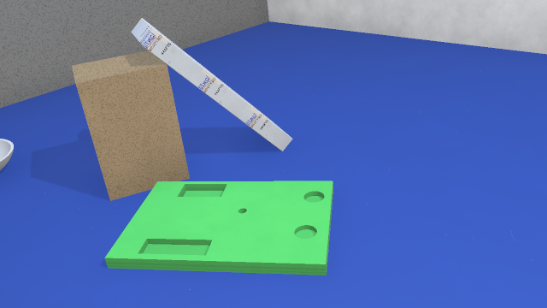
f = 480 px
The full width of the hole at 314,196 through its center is 0.018 m.
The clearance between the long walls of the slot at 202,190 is 0.022 m.
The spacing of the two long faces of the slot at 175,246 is 0.018 m.
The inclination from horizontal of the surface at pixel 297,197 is 0°.
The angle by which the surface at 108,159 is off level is 90°.
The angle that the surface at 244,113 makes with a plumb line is 0°.
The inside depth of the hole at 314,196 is 0.005 m.
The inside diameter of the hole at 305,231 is 0.017 m.
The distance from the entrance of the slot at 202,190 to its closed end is 0.008 m.
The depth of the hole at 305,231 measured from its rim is 0.004 m.
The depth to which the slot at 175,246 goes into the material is 0.005 m.
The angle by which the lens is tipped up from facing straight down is 63°.
